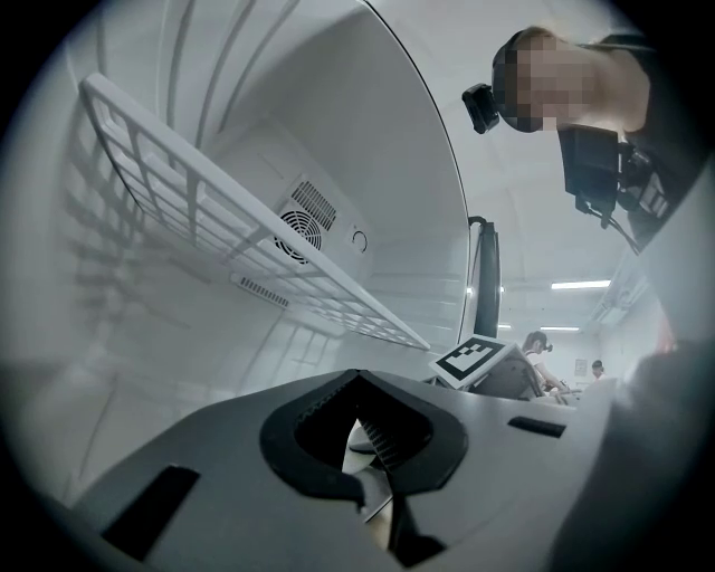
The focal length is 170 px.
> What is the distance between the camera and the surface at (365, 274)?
367 mm
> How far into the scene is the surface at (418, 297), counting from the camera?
281 mm
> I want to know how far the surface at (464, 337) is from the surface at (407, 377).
105 mm
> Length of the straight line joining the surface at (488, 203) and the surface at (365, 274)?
3191 mm
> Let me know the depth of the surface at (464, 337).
226 mm
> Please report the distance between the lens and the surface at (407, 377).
231 mm
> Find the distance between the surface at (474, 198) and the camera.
2279 mm
